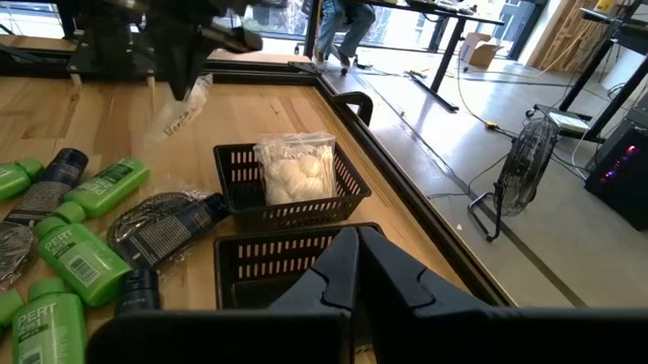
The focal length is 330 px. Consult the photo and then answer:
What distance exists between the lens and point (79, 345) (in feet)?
0.733

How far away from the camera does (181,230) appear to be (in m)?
0.309

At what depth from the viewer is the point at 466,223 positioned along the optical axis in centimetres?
175.1

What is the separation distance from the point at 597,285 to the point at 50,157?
6.844ft

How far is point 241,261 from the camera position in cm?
29.0

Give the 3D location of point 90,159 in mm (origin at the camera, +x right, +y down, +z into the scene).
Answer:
(-292, -28, 396)

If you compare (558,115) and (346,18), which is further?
(558,115)

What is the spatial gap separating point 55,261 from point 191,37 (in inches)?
9.57

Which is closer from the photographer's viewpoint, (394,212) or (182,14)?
(182,14)

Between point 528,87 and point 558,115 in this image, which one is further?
point 528,87

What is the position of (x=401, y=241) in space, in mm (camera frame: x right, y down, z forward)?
(84, 70, 389)

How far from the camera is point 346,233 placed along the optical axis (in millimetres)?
99

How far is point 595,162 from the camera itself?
93.69 inches

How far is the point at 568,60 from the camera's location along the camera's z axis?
15.557ft

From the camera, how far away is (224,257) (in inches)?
10.94

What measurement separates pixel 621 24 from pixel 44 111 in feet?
11.972

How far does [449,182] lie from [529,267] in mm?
653
